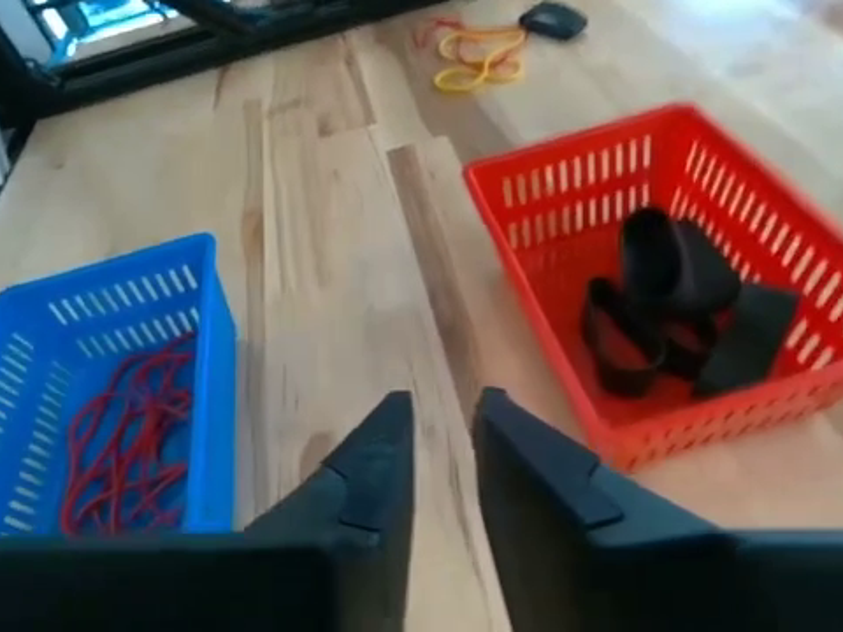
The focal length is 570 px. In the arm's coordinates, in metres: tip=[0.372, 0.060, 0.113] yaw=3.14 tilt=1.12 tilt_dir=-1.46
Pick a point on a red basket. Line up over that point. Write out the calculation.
Red basket: at (561, 267)
Where the gripper would land: (503, 603)
Gap right in the image ≈ 0.049 m
Gap up in the image ≈ 0.152 m
Image right, in the arm's axes = (cos(yaw), sin(yaw)) = (cos(3.14), sin(3.14)) = (-1.000, 0.002)
Image up, in the arm's axes = (-sin(yaw), cos(yaw)) = (-0.002, -1.000)
Move = gap right · image right + gap up · image up = 0.049 · (-1.000, 0.002) + 0.152 · (-0.002, -1.000) = (-0.049, -0.152) m
Goal = tip + move = (0.372, 0.060) + (-0.049, -0.152) = (0.323, -0.092) m
Length of the move = √((-0.049)² + (-0.152)²) = 0.160 m
Lined up before the move (within 0.02 m)? 0.160 ≥ 0.02, so no
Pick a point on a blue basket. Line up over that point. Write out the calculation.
Blue basket: at (86, 395)
Where the gripper would land: (503, 603)
Gap right in the image ≈ -0.199 m
Gap up in the image ≈ 0.109 m
Image right, in the arm's axes = (cos(yaw), sin(yaw)) = (cos(3.14), sin(3.14)) = (-1.000, 0.002)
Image up, in the arm's axes = (-sin(yaw), cos(yaw)) = (-0.002, -1.000)
Move = gap right · image right + gap up · image up = -0.199 · (-1.000, 0.002) + 0.109 · (-0.002, -1.000) = (0.199, -0.109) m
Goal = tip + move = (0.372, 0.060) + (0.199, -0.109) = (0.571, -0.049) m
Length of the move = √(0.199² + (-0.109)²) = 0.227 m
Lined up before the move (within 0.02 m)? 0.227 ≥ 0.02, so no
